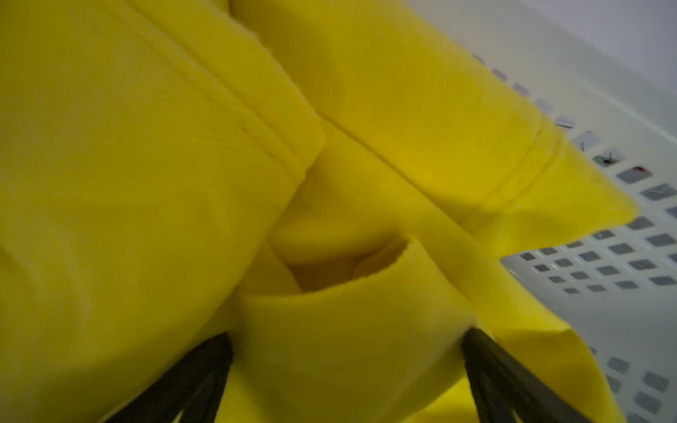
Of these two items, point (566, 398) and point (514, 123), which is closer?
point (514, 123)

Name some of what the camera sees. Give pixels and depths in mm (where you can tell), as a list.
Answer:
- basket (622, 263): 118 mm
- trousers (146, 146)

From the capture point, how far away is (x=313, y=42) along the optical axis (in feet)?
0.246

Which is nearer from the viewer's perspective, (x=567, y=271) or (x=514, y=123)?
(x=514, y=123)

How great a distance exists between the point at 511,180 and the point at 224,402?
0.405 ft

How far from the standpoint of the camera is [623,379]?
0.115 m

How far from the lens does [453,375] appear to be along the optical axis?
0.091 m

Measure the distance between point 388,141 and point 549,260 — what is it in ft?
0.448

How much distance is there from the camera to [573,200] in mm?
73

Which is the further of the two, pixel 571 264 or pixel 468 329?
pixel 571 264

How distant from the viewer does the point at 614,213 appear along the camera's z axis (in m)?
0.070

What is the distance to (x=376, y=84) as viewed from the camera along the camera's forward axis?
76mm

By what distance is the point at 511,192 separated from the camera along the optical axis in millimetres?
77

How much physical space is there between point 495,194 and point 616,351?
12.5cm

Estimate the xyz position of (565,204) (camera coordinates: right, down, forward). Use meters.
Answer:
(0.070, -0.001, 0.075)

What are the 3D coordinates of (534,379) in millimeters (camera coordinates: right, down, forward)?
(55, 46, 68)

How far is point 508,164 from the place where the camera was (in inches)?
2.99

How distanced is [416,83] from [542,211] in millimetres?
57
